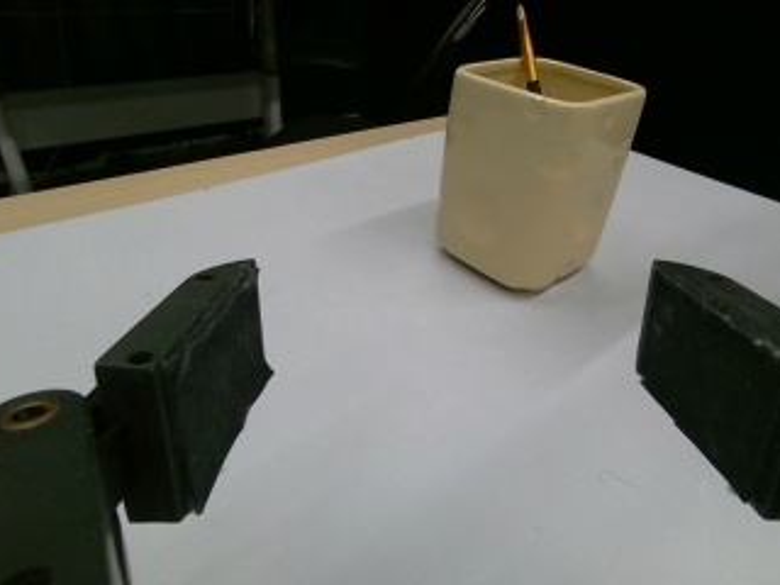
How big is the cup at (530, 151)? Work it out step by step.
True size: about 13.5 cm
Opposite edges: (492, 280), (557, 62)
Size in pixels = sqrt((557 - 492)^2 + (280 - 62)^2) = 227 px
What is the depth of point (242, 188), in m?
0.390
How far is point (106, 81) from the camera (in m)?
1.494
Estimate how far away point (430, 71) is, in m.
0.789
